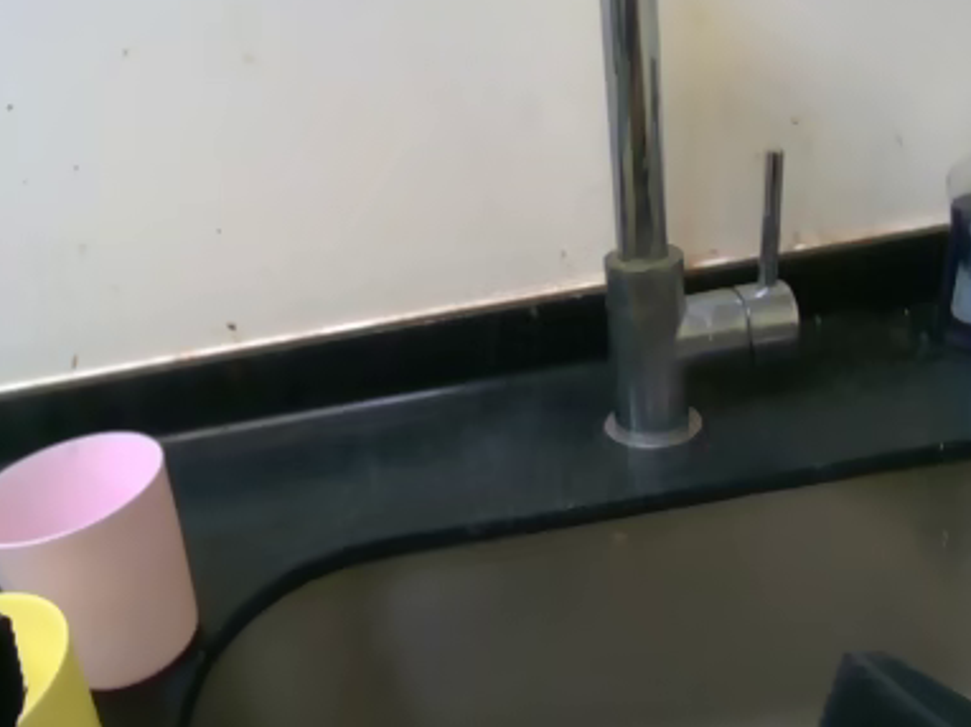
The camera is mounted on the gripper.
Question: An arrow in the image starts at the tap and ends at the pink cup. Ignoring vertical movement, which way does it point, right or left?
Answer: left

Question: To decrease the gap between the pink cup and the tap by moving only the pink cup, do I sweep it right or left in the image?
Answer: right

